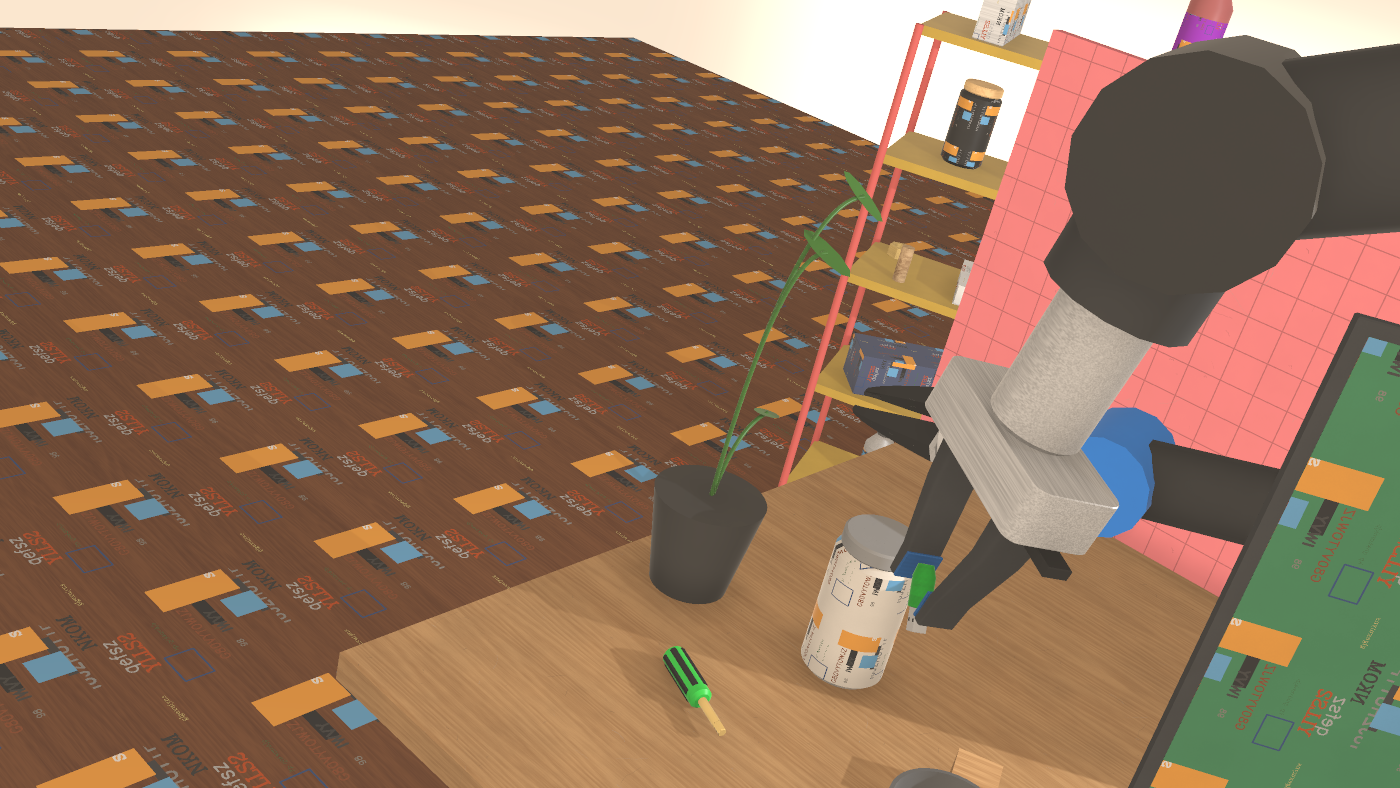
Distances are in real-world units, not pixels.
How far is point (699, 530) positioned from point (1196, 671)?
473mm

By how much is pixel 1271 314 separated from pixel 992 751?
0.564 metres

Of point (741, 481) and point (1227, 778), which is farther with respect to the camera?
point (741, 481)

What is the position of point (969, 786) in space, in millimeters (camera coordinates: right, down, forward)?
(185, 269, 932)

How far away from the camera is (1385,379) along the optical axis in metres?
0.727

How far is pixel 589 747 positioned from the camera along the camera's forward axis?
102.6 cm

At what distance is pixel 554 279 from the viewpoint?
3.804 meters

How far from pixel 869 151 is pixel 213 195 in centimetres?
309.6

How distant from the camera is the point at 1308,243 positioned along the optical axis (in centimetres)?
134.7

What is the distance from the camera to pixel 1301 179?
0.497 meters

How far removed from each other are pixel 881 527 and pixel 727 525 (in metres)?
0.133

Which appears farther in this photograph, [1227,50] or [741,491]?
[741,491]

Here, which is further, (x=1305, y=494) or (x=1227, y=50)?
(x=1305, y=494)

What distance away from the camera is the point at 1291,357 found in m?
1.378

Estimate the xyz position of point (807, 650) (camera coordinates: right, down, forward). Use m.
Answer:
(0.093, 0.221, 1.174)

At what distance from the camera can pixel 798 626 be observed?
1.236 m

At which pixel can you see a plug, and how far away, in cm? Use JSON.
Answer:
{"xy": [918, 593], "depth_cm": 67.5}

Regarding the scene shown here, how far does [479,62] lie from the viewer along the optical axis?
5.792 meters
